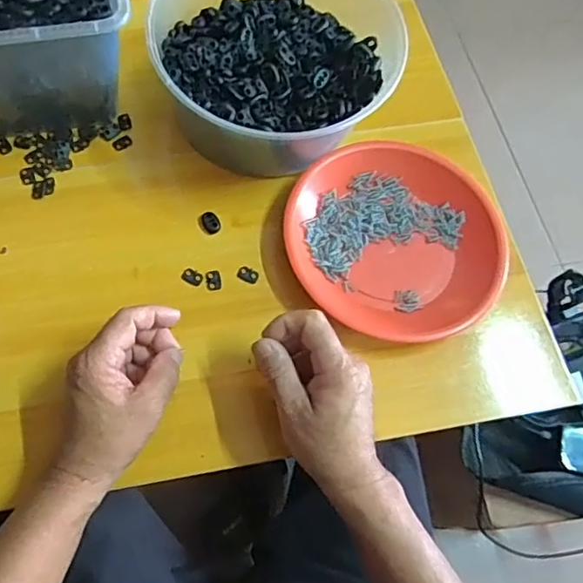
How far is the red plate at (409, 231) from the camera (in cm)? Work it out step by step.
Edge pixels: (283, 242), (509, 242)
Actual span ≈ 20.6 cm
Span in the image = 509 - 283 = 226 px
Focal length ≈ 560 px
Distance = focal length · actual span / span in the image = 560 · 20.6 / 226 = 51.0 cm
